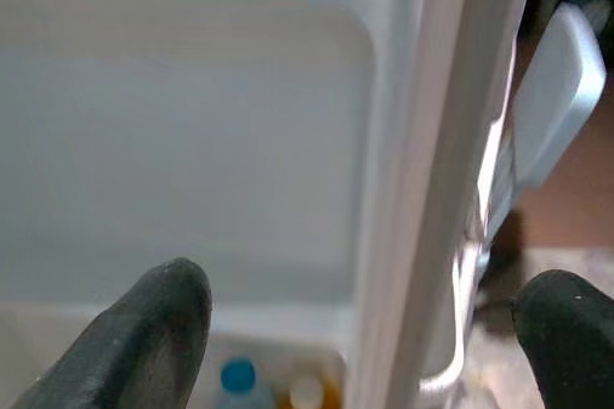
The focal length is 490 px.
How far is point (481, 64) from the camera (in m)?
0.240
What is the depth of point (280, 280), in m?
0.321
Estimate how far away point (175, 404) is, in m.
0.085
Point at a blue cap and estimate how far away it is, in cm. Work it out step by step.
Pixel: (237, 378)
Endpoints: (235, 358), (240, 393)
Apparent size = sqrt((240 - 235)^2 + (393 - 358)^2) = 35 px
Real size ≈ 3.1 cm
Distance from the camera = focal length * real size / apparent size = 490 * 3.1 / 35 = 43.4 cm
